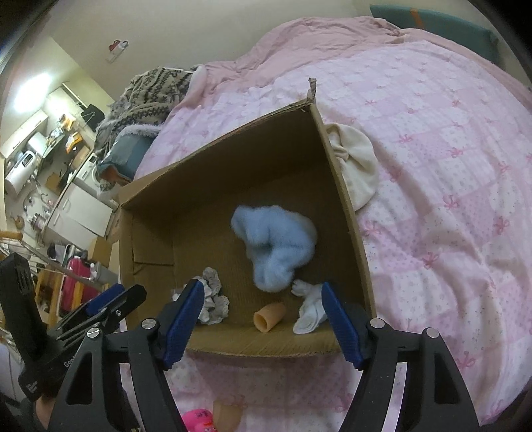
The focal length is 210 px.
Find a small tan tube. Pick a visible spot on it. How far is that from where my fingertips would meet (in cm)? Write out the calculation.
Where the fingertips would meet: at (266, 287), depth ~ 12.9 cm
Small tan tube: at (269, 316), depth ~ 19.1 cm
Ahead = object depth - fingertip depth = 19.1 - 12.9 = 6.2 cm
Right of the fingertips ~ 0.4 cm
Down from the fingertips ~ 4.9 cm
Total distance = sqrt(ahead**2 + right**2 + down**2) = sqrt(6.2**2 + 0.4**2 + 4.9**2) = 7.9 cm
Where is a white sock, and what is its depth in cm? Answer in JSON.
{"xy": [309, 312], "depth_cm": 15.9}
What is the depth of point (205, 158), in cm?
19.2
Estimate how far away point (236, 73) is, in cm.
98.2
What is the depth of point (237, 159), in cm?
20.5
